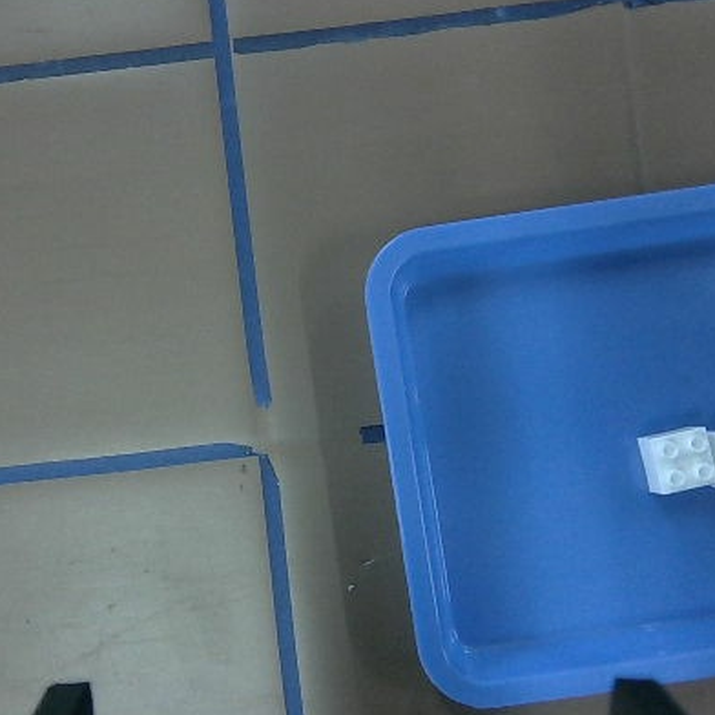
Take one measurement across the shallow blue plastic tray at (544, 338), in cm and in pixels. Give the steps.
Actual size ≈ 26.3 cm
Edges: (613, 202), (682, 678)
Size in pixels = √((682 - 613)² + (678 - 202)²) = 481 px
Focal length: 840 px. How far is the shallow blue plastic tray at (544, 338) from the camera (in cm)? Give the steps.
Depth = focal length · actual size / size in pixels = 840 · 26.3 / 481 = 45.9 cm
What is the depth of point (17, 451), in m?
0.50
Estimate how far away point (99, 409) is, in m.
0.50
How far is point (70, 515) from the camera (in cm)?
50.1
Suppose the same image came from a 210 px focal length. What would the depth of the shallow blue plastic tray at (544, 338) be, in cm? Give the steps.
Depth = focal length · actual size / size in pixels = 210 · 26.3 / 481 = 11.5 cm
